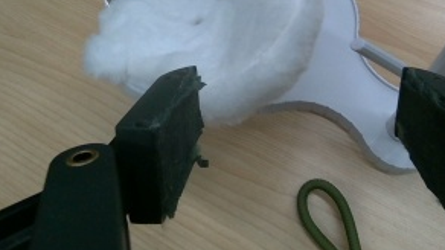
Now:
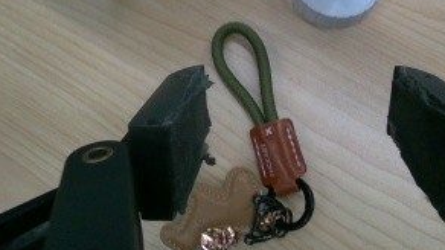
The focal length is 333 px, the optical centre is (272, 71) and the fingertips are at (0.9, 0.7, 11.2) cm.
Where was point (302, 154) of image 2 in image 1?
out of view
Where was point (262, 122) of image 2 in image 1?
out of view
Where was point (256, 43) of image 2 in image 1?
[336, 195]
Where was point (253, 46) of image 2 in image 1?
[334, 199]
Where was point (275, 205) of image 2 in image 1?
out of view
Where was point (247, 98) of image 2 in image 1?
out of view
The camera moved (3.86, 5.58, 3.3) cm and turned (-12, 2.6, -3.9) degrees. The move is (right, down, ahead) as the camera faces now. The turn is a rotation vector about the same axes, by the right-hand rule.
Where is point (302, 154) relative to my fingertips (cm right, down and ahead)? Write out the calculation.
Same point in image 1: out of view, so can't triangulate
Estimated depth ≈ 19.1 cm
Right of the camera = (x − centre x) × depth / focal length = (302 − 272) × 19.1 / 333 = 1.7 cm
Down from the camera = (y − centre y) × depth / focal length = (154 − 71) × 19.1 / 333 = 4.8 cm
Offset = (right, down, depth) − fingertips = (1.7, 4.8, 19.1) − (0.9, 0.7, 11.2) = (0.8, 4.1, 7.9) cm
If I closed now, would that point be between the fingertips? no
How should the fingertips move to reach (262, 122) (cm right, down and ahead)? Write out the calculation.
Same point in image 1: out of view, so can't triangulate
Estimated depth ≈ 18.7 cm
Right of the camera = (x − centre x) × depth / focal length = (262 − 272) × 18.7 / 333 = -0.6 cm
Down from the camera = (y − centre y) × depth / focal length = (122 − 71) × 18.7 / 333 = 2.9 cm
Offset = (right, down, depth) − fingertips = (-0.6, 2.9, 18.7) − (0.9, 0.7, 11.2) = (-1.5, 2.2, 7.5) cm
If I closed now, would that point be between the fingertips? no
